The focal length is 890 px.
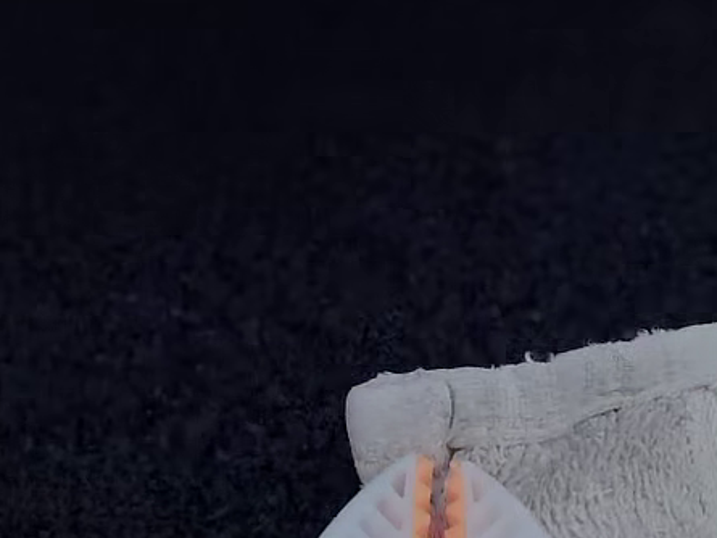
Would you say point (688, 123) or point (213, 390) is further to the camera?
point (688, 123)

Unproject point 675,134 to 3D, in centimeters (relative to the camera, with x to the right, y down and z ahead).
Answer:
(7.6, -3.4, 20.3)

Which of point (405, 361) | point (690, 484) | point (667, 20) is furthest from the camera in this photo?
point (667, 20)

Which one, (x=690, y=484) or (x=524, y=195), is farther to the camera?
(x=524, y=195)

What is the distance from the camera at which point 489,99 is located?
20.2cm

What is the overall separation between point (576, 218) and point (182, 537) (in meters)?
0.105

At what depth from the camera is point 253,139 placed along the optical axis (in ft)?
0.627

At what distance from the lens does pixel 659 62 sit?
215mm

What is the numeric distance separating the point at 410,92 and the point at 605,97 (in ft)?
0.157

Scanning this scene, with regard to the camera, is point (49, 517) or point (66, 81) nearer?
point (49, 517)

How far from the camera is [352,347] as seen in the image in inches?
6.68

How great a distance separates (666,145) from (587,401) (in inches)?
3.70

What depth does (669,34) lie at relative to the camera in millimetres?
220

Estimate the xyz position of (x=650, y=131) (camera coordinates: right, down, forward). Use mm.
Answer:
(69, -34, 202)

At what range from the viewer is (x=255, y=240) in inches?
7.05

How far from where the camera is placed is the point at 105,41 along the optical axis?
20.3 cm

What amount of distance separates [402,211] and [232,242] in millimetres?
36

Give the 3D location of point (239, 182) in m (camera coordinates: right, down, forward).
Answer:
(-0.025, -0.018, 0.186)

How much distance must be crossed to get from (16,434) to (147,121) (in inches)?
2.98

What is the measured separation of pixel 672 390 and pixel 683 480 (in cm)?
1.5

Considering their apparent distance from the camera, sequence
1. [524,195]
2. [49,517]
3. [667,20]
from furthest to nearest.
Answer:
[667,20], [524,195], [49,517]

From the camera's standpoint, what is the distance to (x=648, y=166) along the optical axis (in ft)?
0.646

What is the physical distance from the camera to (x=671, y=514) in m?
0.118
